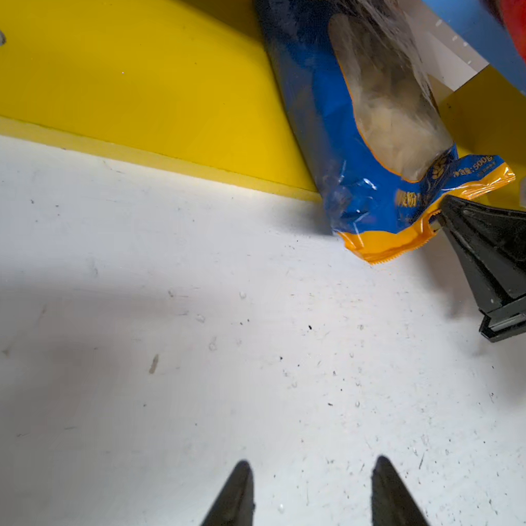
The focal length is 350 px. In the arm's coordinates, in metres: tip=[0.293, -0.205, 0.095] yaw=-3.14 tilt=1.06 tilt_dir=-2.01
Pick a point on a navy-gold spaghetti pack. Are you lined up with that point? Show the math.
Navy-gold spaghetti pack: at (384, 164)
Where the gripper would land if lowered straight down: (191, 466)
Error right in the picture ≈ 0.079 m
Error up in the picture ≈ 0.159 m
Picture right, in the arm's axes = (cos(yaw), sin(yaw)) = (cos(-3.14), sin(-3.14)) = (-1.000, -0.002)
Picture up, in the arm's axes = (-sin(yaw), cos(yaw)) = (0.002, -1.000)
Move = error right * picture right + error up * picture up = 0.079 * (-1.000, -0.002) + 0.159 * (0.002, -1.000) = (-0.079, -0.159) m
New position = tip + move = (0.293, -0.205) + (-0.079, -0.159) = (0.214, -0.364) m
Length of the move = sqrt((-0.079)^2 + (-0.159)^2) = 0.178 m
Lined up (within 0.02 m)? 0.178 >= 0.02, so no
